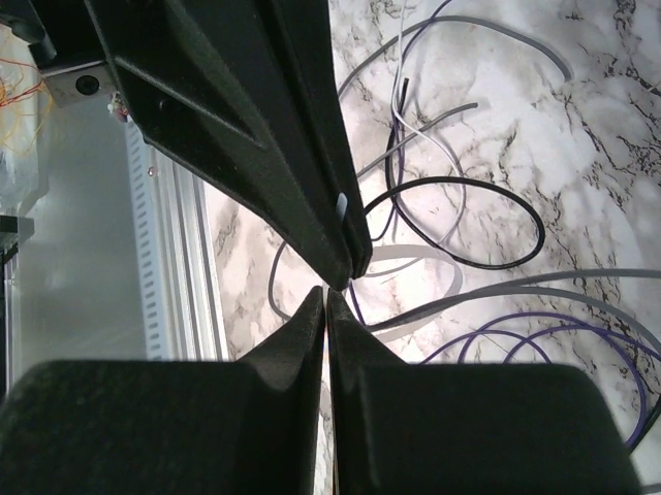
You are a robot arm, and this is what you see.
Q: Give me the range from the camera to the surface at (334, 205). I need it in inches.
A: Approximately 3.5 inches.
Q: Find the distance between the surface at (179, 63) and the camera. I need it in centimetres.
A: That's 9.5 centimetres.
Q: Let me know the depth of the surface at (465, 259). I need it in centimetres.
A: Approximately 21.9 centimetres.
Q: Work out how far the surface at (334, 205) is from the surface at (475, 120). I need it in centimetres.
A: Estimated: 16.7 centimetres.
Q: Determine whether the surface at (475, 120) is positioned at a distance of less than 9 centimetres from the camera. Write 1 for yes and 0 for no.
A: 0
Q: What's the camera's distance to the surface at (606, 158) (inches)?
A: Maybe 7.3 inches.
